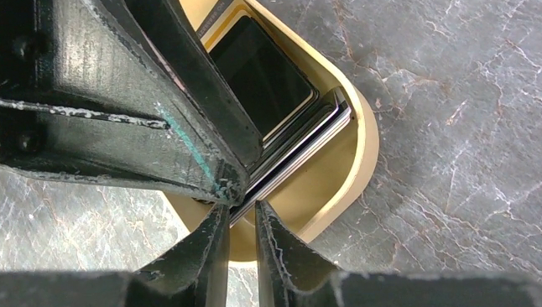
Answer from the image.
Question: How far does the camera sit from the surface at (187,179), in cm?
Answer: The depth is 12.1 centimetres.

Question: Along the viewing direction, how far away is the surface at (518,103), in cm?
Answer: 15.5 centimetres.

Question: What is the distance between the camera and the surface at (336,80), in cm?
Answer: The surface at (336,80) sits about 15.3 centimetres away.

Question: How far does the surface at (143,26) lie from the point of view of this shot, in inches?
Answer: About 5.1 inches.

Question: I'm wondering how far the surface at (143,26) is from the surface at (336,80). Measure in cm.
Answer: Just about 7.9 centimetres.

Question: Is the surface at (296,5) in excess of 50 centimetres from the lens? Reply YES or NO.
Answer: NO.

